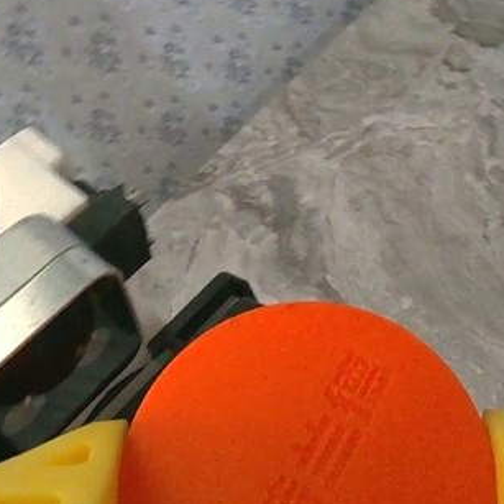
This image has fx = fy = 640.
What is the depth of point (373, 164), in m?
0.63
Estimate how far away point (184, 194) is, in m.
0.77
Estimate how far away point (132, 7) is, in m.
0.73
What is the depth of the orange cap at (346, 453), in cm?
8.0
